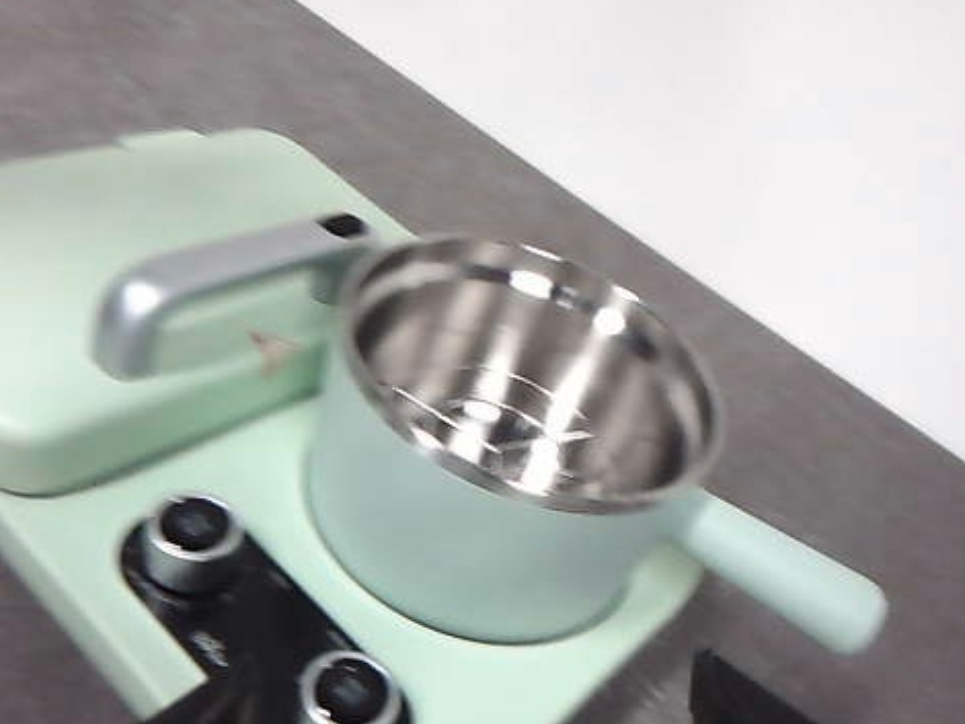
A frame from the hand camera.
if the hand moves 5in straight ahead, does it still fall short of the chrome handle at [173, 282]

Yep.

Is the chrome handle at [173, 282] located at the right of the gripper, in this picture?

Nope.

